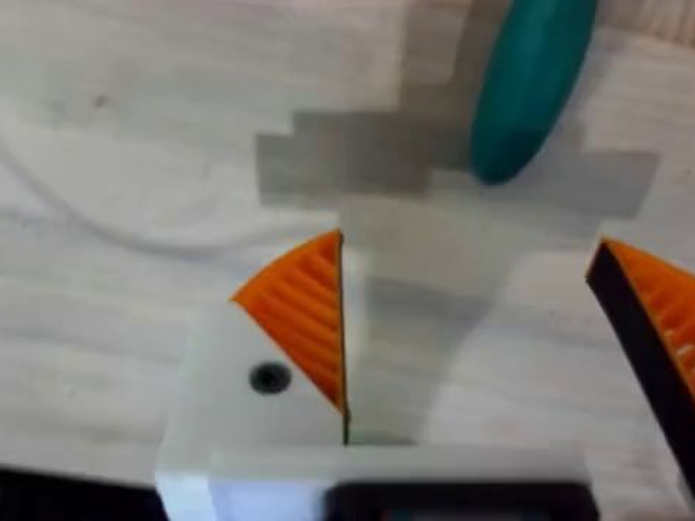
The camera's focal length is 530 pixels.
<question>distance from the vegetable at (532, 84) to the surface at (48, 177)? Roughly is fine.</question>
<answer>Somewhere around 223 millimeters.</answer>
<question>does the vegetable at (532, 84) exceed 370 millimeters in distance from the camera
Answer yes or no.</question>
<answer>no</answer>
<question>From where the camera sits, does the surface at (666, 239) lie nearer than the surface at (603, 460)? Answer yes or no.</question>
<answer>yes</answer>
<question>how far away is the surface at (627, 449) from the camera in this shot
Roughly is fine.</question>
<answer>About 329 millimeters.</answer>
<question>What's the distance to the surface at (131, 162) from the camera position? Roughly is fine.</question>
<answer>It's about 250 millimeters away.</answer>
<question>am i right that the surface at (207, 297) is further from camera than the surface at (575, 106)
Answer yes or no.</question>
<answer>yes</answer>
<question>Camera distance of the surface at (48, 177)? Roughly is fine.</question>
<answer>The depth is 254 millimeters.</answer>
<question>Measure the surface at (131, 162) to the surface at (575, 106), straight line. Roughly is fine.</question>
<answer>approx 206 millimeters</answer>
